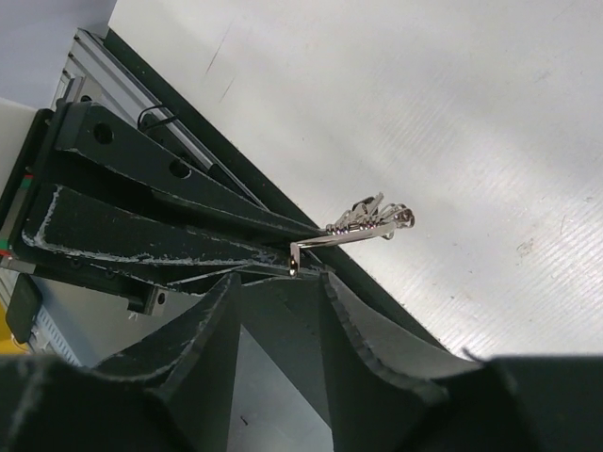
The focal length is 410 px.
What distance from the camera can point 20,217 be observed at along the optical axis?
0.139 metres

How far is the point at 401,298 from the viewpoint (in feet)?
1.322

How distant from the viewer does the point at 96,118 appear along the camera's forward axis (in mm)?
147

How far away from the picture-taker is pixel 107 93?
58.9 centimetres

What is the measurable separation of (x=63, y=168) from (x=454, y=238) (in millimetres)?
324

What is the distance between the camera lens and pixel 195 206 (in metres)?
0.171

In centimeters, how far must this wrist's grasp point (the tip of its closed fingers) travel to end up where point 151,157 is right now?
7.2

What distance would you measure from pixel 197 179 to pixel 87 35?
58.3 cm

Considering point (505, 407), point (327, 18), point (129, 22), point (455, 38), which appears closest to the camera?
point (505, 407)

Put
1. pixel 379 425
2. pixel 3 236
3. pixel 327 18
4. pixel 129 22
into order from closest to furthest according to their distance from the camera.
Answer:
pixel 379 425 → pixel 3 236 → pixel 327 18 → pixel 129 22

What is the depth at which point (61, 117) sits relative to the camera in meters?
0.149

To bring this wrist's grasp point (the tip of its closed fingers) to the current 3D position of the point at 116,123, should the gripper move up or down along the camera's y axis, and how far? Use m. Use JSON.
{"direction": "up", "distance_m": 0.058}

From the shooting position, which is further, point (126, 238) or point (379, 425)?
point (126, 238)

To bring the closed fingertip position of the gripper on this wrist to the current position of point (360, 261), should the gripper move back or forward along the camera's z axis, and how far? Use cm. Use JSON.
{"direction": "forward", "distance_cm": 27.0}

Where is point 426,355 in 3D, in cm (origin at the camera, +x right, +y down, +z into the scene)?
(2.3, 2.4, 7.5)

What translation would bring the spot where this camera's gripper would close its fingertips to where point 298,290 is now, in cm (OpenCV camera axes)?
(0.4, 5.4, 31.1)

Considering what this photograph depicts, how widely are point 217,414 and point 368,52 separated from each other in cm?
37.8

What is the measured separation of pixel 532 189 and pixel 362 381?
328 mm

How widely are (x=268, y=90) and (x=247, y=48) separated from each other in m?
0.059

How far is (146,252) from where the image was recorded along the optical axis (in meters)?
0.158

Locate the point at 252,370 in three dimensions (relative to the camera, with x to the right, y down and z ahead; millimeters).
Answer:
(-61, 179, 499)

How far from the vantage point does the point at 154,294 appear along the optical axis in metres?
0.208

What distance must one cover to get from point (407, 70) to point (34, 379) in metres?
0.401

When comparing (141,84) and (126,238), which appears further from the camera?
(141,84)

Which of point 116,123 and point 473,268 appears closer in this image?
point 116,123

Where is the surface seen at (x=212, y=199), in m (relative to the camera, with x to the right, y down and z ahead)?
(-0.038, -0.012, 0.174)

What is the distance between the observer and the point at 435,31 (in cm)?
36.6
